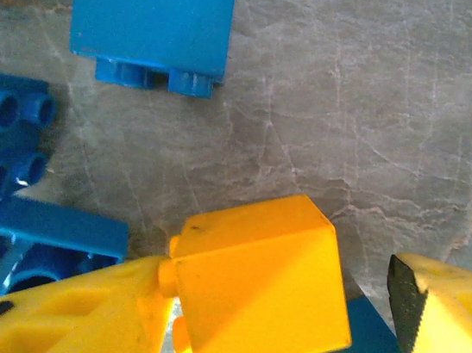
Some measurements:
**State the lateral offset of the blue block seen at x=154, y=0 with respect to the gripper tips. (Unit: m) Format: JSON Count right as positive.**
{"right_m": -0.025}

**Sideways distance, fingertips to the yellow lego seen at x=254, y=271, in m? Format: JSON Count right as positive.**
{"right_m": -0.005}

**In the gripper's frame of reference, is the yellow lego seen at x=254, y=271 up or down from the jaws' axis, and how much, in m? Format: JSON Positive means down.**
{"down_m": -0.013}

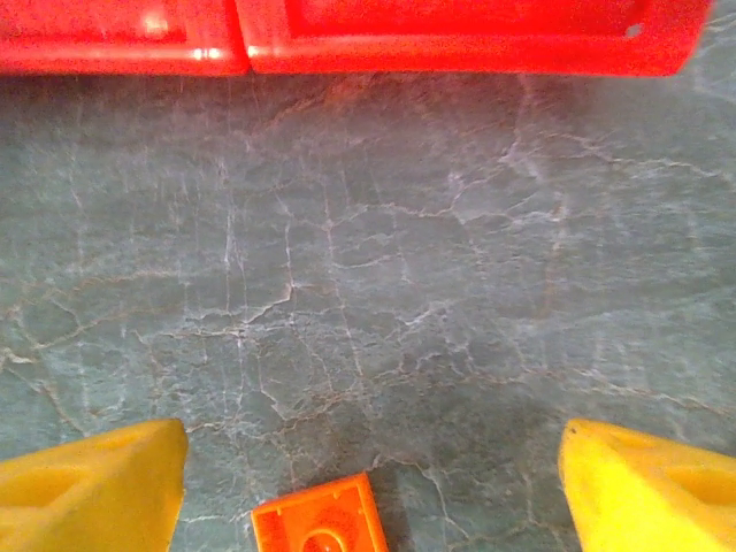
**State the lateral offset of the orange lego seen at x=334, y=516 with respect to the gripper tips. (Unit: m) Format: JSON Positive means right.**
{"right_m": -0.011}

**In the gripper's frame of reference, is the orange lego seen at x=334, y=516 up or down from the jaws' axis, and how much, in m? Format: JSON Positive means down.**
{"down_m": 0.040}

